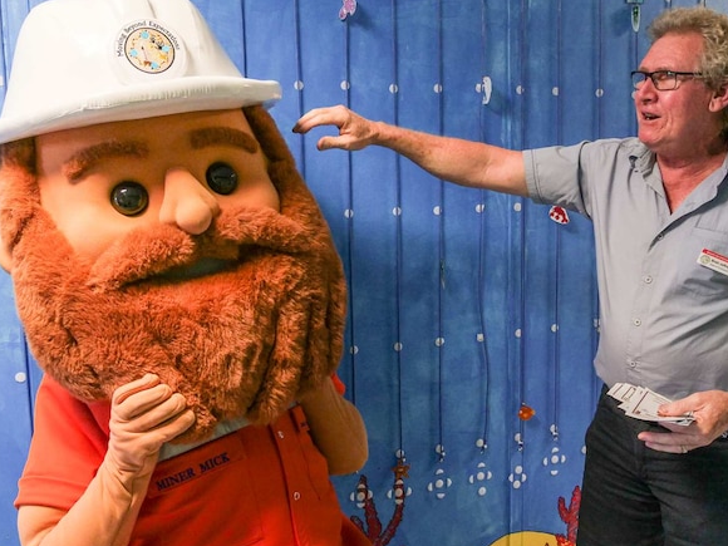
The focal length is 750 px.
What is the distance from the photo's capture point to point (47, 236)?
1.07 m

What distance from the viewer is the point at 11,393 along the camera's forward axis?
1646mm

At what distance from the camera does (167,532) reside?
1218mm

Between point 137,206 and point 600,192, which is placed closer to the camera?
point 137,206

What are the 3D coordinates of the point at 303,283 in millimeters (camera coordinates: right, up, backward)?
(-90, -15, -1140)

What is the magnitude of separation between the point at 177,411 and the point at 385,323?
92 centimetres

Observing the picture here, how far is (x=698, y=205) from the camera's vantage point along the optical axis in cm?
162

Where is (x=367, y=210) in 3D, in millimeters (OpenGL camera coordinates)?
(9, 155, -1861)

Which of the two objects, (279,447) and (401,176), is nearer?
(279,447)

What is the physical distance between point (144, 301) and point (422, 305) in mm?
1006

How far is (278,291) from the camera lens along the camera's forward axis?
1.11m

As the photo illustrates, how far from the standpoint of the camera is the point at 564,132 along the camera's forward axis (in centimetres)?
203

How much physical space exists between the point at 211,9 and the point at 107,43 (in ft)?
2.09

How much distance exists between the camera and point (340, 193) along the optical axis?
6.01 feet

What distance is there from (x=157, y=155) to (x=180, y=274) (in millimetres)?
178

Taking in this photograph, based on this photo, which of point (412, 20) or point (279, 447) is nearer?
point (279, 447)

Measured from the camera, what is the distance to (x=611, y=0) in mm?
2037

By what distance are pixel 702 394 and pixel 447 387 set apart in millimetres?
690

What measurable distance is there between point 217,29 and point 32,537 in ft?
3.55

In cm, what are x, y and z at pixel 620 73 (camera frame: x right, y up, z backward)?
(72, 56, -207)

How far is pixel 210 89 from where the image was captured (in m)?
1.10
